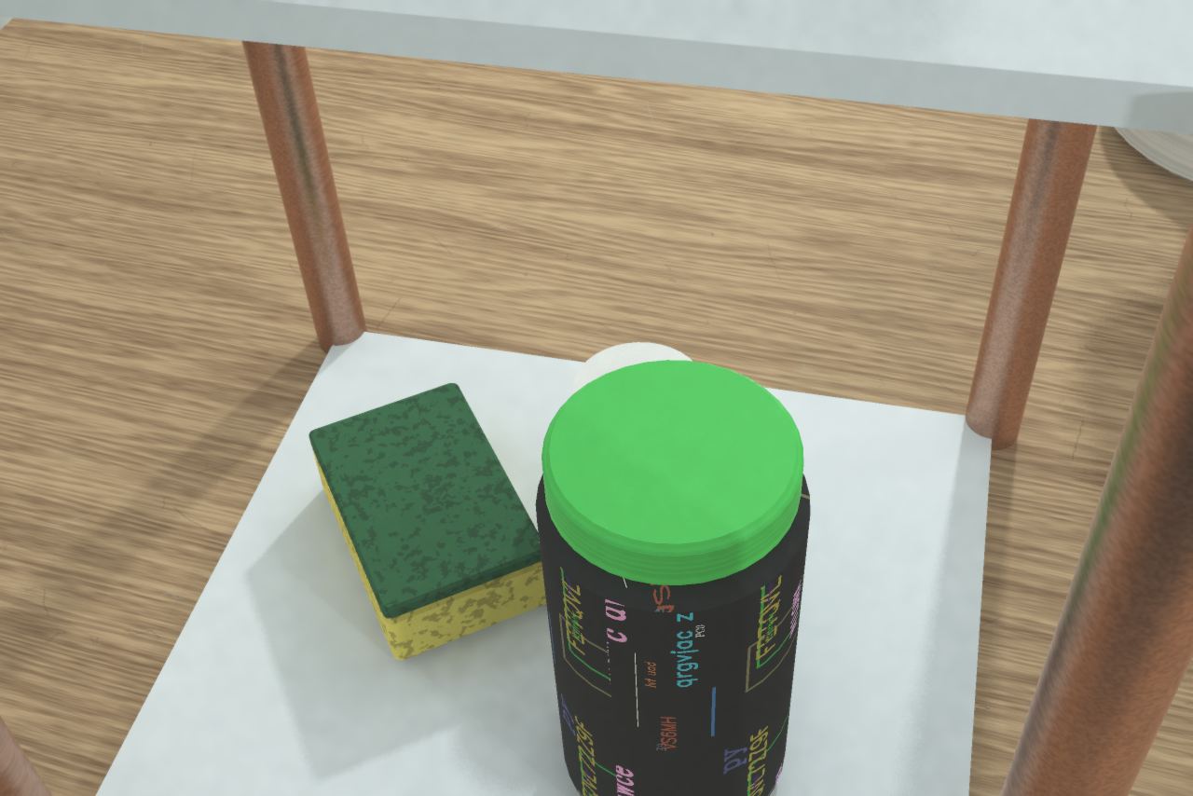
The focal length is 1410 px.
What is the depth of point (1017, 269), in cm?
46.8
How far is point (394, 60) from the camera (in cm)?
73.2
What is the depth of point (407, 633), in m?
0.458
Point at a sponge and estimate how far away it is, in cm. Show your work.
Position in the image: (430, 519)
Edge pixels: (350, 549), (511, 482)
Size in pixels = √((511 - 350)² + (549 - 482)²) = 174 px
Physical size ≈ 5.8 cm
Depth = focal length × physical size / size in pixels = 1410 × 5.8 / 174 = 47.0 cm
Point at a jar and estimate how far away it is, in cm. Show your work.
Position in the image: (673, 579)
Edge pixels: (543, 577), (802, 577)
Size in pixels = 802 - 543 = 259 px
Physical size ≈ 6.4 cm
Depth = focal length × physical size / size in pixels = 1410 × 6.4 / 259 = 34.8 cm
